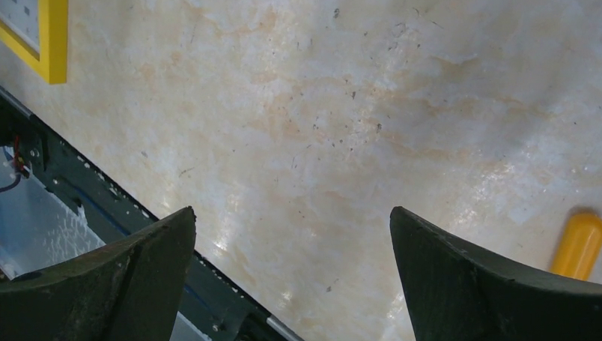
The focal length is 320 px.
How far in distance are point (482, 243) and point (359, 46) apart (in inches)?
6.28

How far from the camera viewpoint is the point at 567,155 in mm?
182

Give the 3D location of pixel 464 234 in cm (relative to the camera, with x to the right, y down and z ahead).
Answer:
(11.5, 4.5, 22.6)

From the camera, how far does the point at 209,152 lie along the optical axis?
327 millimetres

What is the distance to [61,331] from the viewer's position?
0.064m

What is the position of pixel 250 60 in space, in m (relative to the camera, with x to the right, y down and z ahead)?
(-0.042, -0.091, 0.267)

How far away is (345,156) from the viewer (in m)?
0.252

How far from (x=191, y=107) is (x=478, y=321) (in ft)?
0.990

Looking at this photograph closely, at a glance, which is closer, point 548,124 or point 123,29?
point 548,124

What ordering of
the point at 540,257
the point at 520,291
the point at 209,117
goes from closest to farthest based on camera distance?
1. the point at 520,291
2. the point at 540,257
3. the point at 209,117

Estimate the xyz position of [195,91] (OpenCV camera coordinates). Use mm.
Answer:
(-101, -76, 309)

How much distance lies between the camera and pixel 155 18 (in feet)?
0.998

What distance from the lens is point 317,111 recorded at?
0.252 m

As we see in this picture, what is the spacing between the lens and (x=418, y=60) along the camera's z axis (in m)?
0.205

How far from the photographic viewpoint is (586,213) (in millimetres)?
186

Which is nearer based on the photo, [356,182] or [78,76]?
[356,182]

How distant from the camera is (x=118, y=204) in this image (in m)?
0.449

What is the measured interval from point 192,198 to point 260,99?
0.156m

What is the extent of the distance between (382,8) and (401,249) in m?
0.154

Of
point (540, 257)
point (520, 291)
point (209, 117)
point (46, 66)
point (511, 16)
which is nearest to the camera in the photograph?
point (520, 291)

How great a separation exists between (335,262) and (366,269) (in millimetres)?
29

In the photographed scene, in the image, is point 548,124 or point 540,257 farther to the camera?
point 540,257

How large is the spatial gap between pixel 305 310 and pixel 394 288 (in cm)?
10.7
